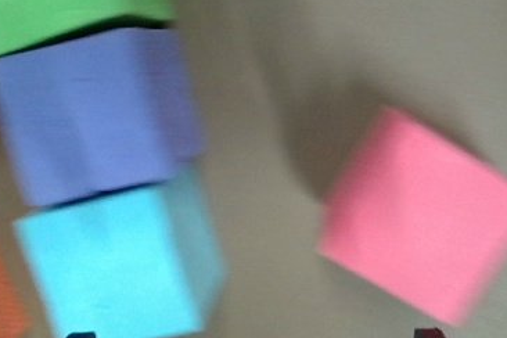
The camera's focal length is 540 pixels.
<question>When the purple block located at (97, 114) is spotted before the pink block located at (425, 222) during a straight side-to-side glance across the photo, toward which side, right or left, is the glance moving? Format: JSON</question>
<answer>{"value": "right"}</answer>
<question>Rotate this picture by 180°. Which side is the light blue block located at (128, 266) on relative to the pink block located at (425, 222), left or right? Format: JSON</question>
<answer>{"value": "right"}</answer>
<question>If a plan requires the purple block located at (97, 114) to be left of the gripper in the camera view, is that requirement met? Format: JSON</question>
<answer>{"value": "yes"}</answer>
